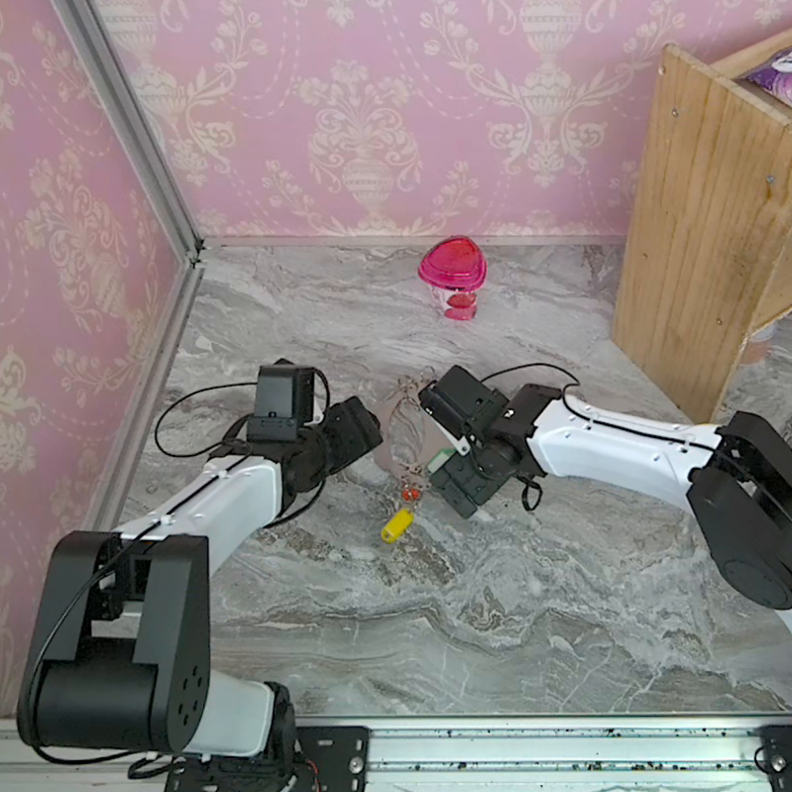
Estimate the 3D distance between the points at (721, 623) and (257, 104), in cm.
93.0
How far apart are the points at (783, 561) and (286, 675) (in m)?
0.562
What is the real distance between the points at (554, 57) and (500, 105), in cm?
11.3
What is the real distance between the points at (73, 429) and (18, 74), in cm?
43.8
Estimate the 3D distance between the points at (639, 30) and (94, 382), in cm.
87.9
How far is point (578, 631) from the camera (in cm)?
83.3
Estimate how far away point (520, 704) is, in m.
0.786
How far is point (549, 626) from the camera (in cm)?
83.9
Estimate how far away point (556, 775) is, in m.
0.747
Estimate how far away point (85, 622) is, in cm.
48.4
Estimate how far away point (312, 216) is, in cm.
123.9
